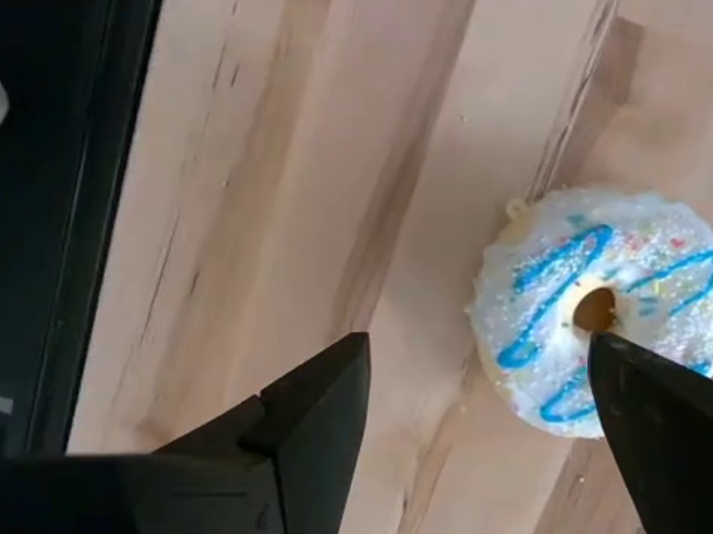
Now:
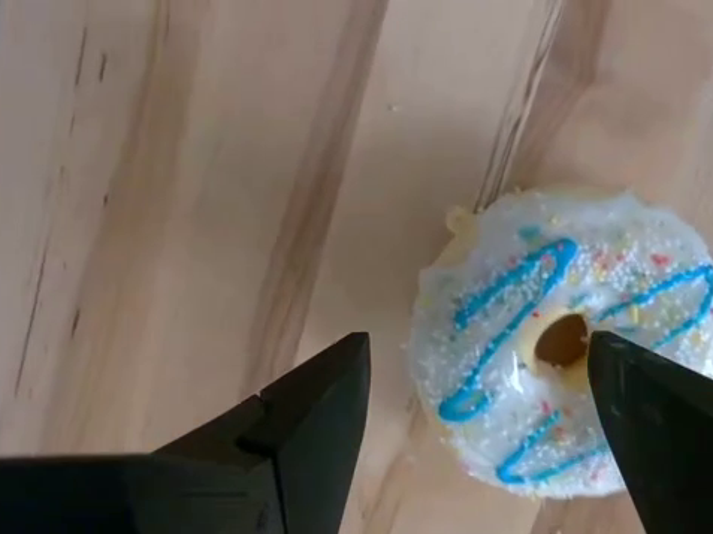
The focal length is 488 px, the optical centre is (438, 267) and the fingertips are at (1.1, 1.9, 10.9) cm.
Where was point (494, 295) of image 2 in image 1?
[547, 266]
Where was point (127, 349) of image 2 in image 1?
[233, 310]
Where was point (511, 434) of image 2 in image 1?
[554, 379]
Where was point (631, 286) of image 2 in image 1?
[654, 264]
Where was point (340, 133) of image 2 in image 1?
[418, 140]
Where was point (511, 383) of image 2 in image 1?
[556, 338]
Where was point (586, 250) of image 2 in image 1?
[620, 234]
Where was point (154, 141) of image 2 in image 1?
[270, 136]
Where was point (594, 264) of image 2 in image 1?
[626, 244]
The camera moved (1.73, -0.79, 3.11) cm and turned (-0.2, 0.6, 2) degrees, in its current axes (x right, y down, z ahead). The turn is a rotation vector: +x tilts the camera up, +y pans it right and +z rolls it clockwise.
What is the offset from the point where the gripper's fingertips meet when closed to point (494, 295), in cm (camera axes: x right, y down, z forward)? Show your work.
Match in image 1: (547, 266)
Lens distortion: small
With the camera's turn undone = (547, 266) rotated by (0.2, -0.6, -2) degrees = (542, 261)
Disparity in x = 542 - 494 = 48 px
Pixels from centre = 542 - 438 = 104 px
Depth = (focal length * move right - pixels from centre * move ahead) / disparity = (488 * 1.73 - 104 * 3.11) / 48 = (844.24 - 323.44) / 48 = 520.8 / 48 = 10.8 cm
Right of the camera = (x - centre x) * depth / focal length = (494 - 438) * 10.8 / 488 = 1.2 cm
Down from the camera = (y - centre y) * depth / focal length = (295 - 267) * 10.8 / 488 = 0.6 cm
Offset = (right, down, depth) - fingertips = (1.2, 0.6, 10.8) - (1.1, 1.9, 10.9) = (0.1, -1.3, -0.1) cm
Between the fingers? maybe
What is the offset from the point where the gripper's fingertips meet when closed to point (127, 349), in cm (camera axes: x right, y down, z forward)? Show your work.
Match in image 1: (233, 310)
Lens distortion: small
With the camera's turn undone = (233, 310) rotated by (0.2, -0.6, -2) degrees = (229, 316)
Disparity in x = 229 - 127 = 102 px
Pixels from centre = 229 - 438 = -209 px
Depth = (focal length * move right - pixels from centre * move ahead) / disparity = (488 * 1.73 - (-209) * 3.11) / 102 = (844.24 - (-649.99)) / 102 = 1494.23 / 102 = 14.6 cm
Right of the camera = (x - centre x) * depth / focal length = (127 - 438) * 14.6 / 488 = -9.3 cm
Down from the camera = (y - centre y) * depth / focal length = (349 - 267) * 14.6 / 488 = 2.5 cm
Offset = (right, down, depth) - fingertips = (-9.3, 2.5, 14.6) - (1.1, 1.9, 10.9) = (-10.4, 0.6, 3.7) cm
Between the fingers? no
